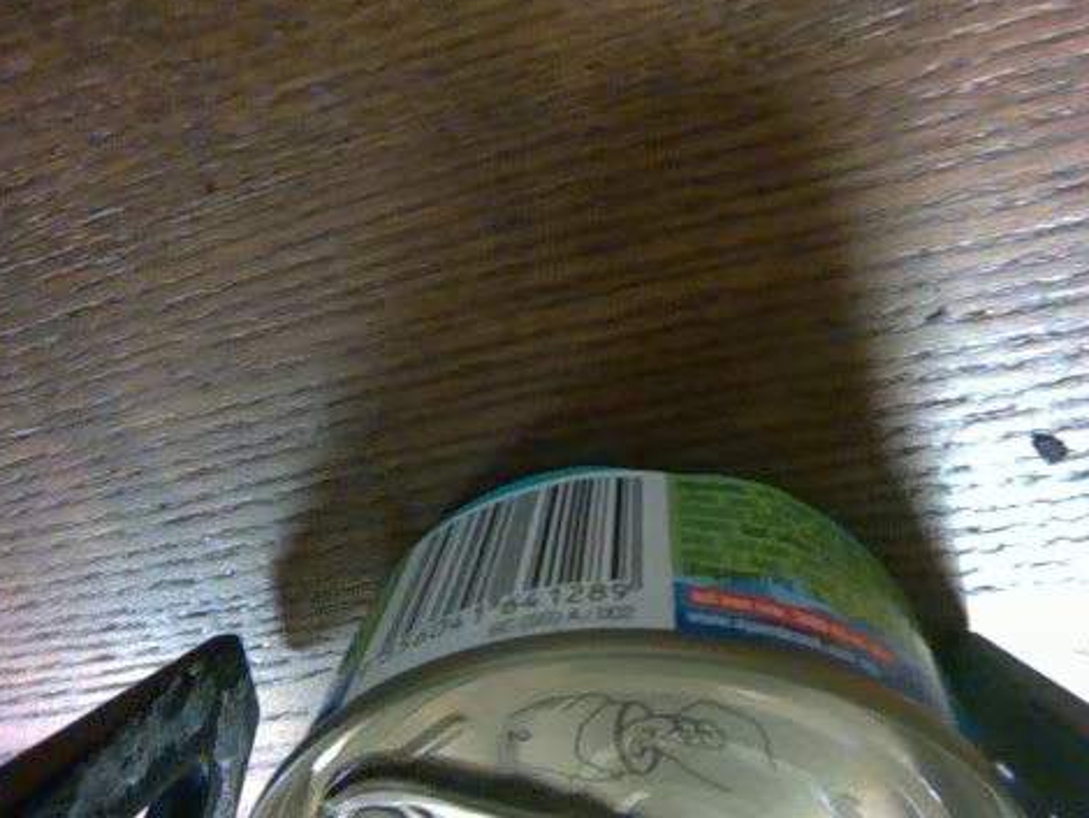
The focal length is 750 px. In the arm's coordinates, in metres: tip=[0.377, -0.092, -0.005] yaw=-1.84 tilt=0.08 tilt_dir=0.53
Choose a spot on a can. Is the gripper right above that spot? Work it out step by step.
Can: at (640, 652)
Where the gripper would land: (601, 649)
Error right in the picture ≈ 0.005 m
Error up in the picture ≈ 0.026 m
Picture right, in the arm's axes = (cos(yaw), sin(yaw)) = (cos(-1.84), sin(-1.84)) = (-0.266, -0.964)
Picture up, in the arm's axes = (-sin(yaw), cos(yaw)) = (0.964, -0.266)
Move = error right * picture right + error up * picture up = 0.005 * (-0.266, -0.964) + 0.026 * (0.964, -0.266) = (0.024, -0.012) m
Target = tip + move = (0.377, -0.092) + (0.024, -0.012) = (0.401, -0.104) m
Distance to move = sqrt(0.024^2 + (-0.012)^2) = 0.027 m
Lined up (within 0.02 m)? 0.027 >= 0.02, so no
